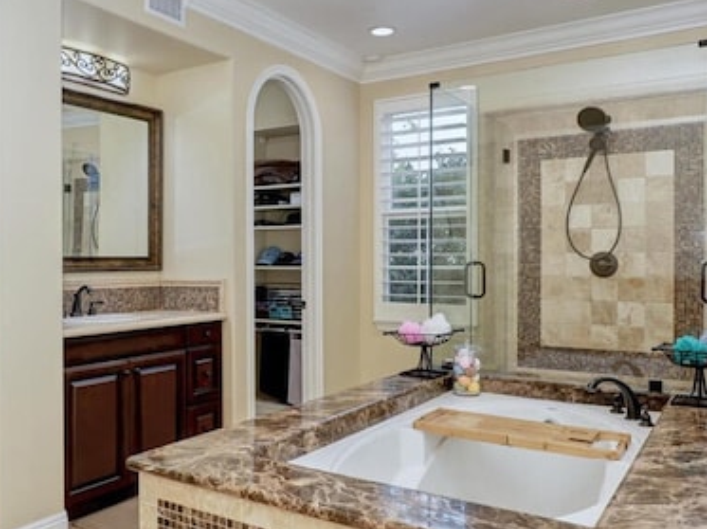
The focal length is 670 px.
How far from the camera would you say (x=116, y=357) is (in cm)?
321

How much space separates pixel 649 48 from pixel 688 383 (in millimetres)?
2132

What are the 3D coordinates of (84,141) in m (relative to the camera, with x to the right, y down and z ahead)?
(-1.51, -0.69, 3.71)

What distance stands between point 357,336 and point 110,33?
268 cm

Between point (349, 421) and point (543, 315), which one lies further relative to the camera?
point (543, 315)

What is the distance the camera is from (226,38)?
3.78 meters

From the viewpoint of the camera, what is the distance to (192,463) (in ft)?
5.72

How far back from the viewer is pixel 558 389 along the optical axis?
312 centimetres

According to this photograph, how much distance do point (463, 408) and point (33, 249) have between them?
6.41 feet

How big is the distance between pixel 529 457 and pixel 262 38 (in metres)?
2.83

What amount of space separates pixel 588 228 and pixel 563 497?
5.58 feet

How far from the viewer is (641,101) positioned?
358 centimetres

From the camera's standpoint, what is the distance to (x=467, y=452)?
8.84 ft

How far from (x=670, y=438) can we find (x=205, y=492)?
147cm

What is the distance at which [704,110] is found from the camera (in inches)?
135

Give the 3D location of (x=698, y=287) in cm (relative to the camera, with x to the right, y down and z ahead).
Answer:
(170, 12, 344)

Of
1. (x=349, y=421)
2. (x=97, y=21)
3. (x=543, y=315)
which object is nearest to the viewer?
(x=349, y=421)

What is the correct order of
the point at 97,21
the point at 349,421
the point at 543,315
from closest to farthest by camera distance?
the point at 349,421, the point at 97,21, the point at 543,315

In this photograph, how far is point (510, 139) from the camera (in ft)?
12.8

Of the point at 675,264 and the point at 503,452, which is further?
the point at 675,264

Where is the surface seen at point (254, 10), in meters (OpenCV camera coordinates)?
(-0.57, -1.44, 3.88)

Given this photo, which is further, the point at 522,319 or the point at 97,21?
the point at 522,319

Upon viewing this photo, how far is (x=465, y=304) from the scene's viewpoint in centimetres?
381
